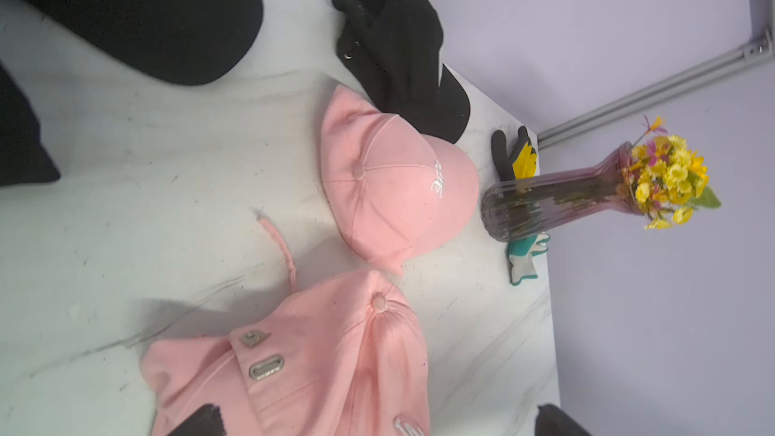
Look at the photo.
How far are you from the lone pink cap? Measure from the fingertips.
27.3 cm
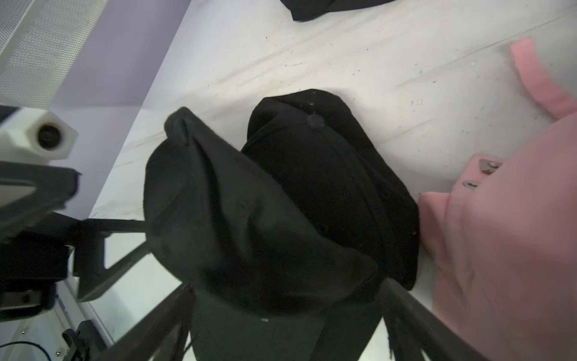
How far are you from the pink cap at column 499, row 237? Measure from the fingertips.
10.9 cm
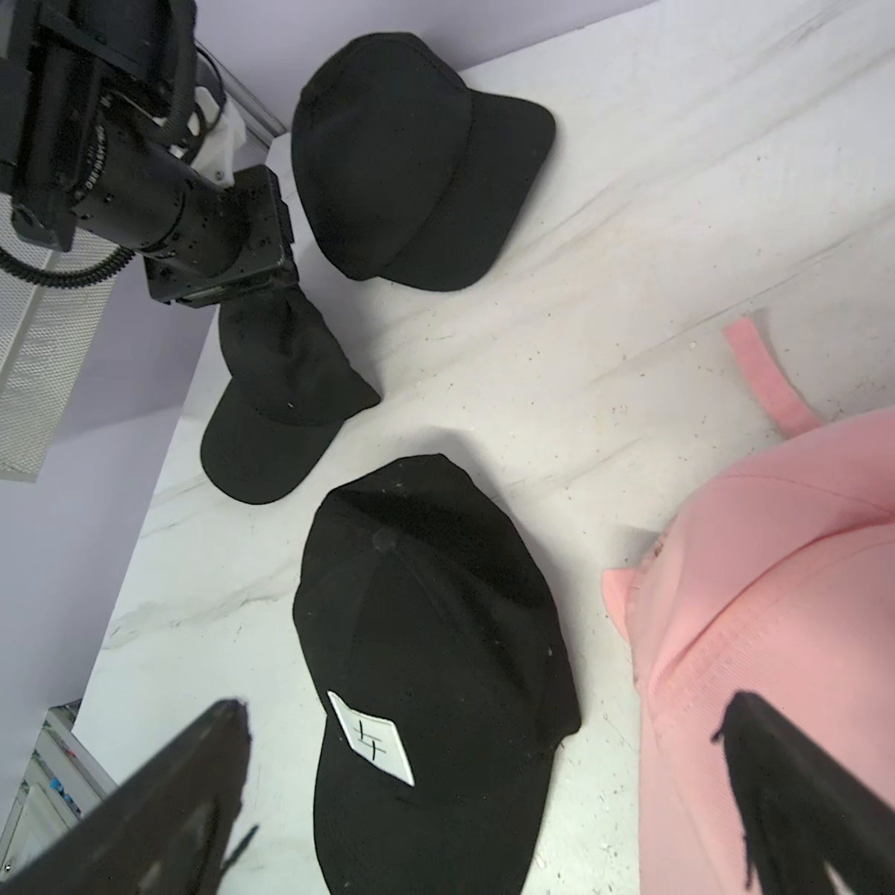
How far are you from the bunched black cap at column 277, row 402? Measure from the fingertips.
37.7 cm
